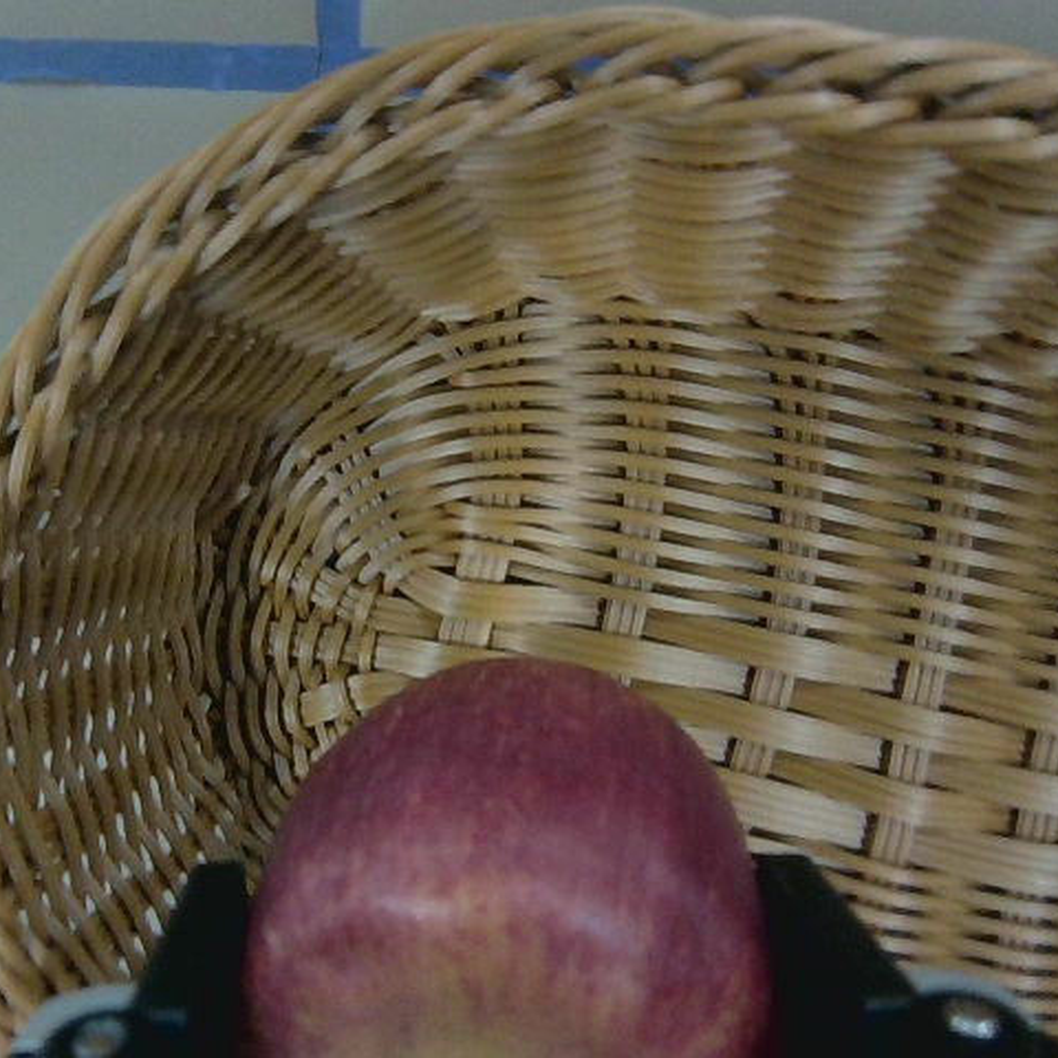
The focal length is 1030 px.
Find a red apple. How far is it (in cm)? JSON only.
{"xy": [512, 869], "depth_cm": 11.7}
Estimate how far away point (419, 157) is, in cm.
16.1
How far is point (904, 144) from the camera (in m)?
0.154
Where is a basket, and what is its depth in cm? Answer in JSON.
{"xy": [668, 351], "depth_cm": 21.4}
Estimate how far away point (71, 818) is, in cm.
20.0
